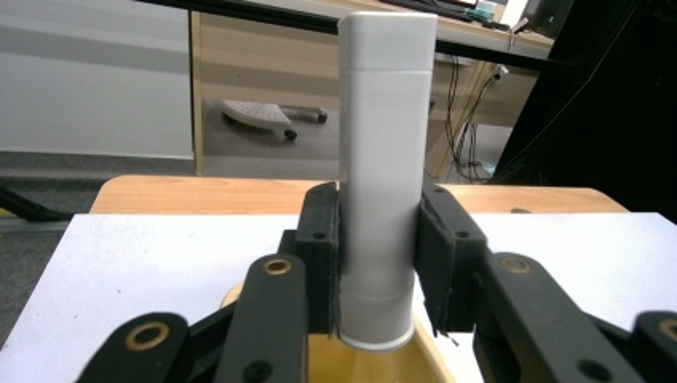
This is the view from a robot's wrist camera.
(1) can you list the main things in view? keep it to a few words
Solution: white container, black gripper, yellowish object, white sheet, wooden table, cables
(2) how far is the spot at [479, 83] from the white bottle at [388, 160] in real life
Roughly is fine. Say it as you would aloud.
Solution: one thousand six hundred twelve millimetres
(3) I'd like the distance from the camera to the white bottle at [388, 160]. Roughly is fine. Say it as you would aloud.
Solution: eighty-five millimetres
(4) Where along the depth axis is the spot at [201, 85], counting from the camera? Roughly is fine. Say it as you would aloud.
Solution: one thousand two hundred forty-seven millimetres
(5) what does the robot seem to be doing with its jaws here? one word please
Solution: gripping
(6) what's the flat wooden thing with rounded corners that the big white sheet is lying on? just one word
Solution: table
